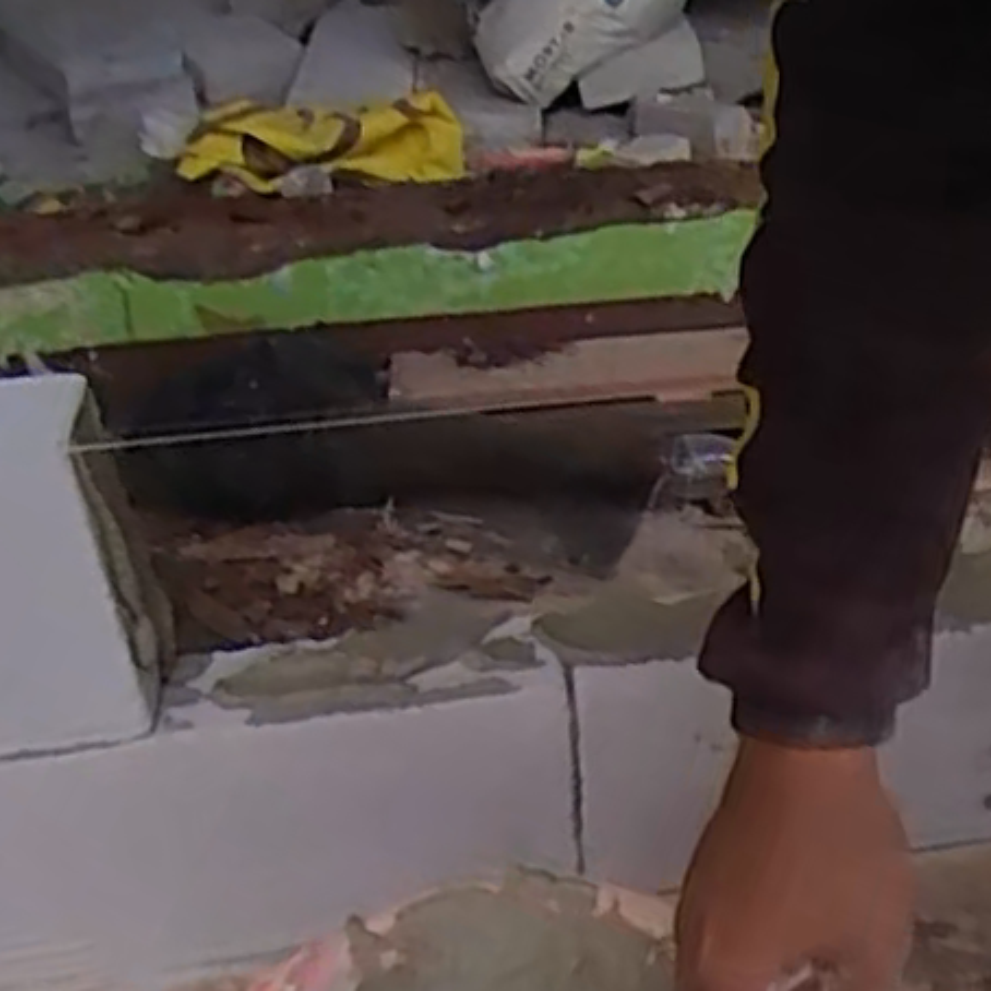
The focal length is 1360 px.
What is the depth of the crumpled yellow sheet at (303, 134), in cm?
175.6
